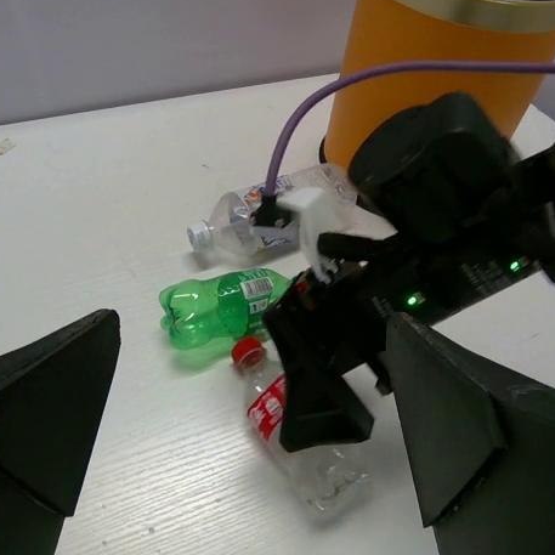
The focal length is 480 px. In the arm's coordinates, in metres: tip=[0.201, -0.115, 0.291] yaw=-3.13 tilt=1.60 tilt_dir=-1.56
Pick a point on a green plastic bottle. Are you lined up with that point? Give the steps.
Green plastic bottle: pixel (224, 306)
Where the gripper would land if lowered vertically: (218, 530)
Gap right in the picture ≈ -0.009 m
Gap up in the picture ≈ 0.168 m
Picture right, in the arm's axes = (cos(yaw), sin(yaw)) = (cos(-3.13), sin(-3.13)) = (-1.000, -0.012)
Picture up, in the arm's axes = (-sin(yaw), cos(yaw)) = (0.012, -1.000)
Move = gap right × picture right + gap up × picture up = -0.009 × (-1.000, -0.012) + 0.168 × (0.012, -1.000) = (0.011, -0.168) m
New position = tip + move = (0.201, -0.115) + (0.011, -0.168) = (0.212, -0.283) m
Distance to move = √(0.011² + (-0.168)²) = 0.168 m
Lined up (within 0.02 m)? 0.168 ≥ 0.02, so no
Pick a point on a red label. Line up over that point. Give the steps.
Red label: pixel (265, 414)
Where the gripper would land if lowered vertically: (218, 530)
Gap right in the picture ≈ 0.032 m
Gap up in the picture ≈ 0.082 m
Picture right, in the arm's axes = (cos(yaw), sin(yaw)) = (cos(-3.13), sin(-3.13)) = (-1.000, -0.012)
Picture up, in the arm's axes = (-sin(yaw), cos(yaw)) = (0.012, -1.000)
Move = gap right × picture right + gap up × picture up = 0.032 × (-1.000, -0.012) + 0.082 × (0.012, -1.000) = (-0.031, -0.082) m
New position = tip + move = (0.201, -0.115) + (-0.031, -0.082) = (0.170, -0.197) m
Distance to move = √((-0.031)² + (-0.082)²) = 0.088 m
Already lined up (within 0.02 m)? 0.088 ≥ 0.02, so no
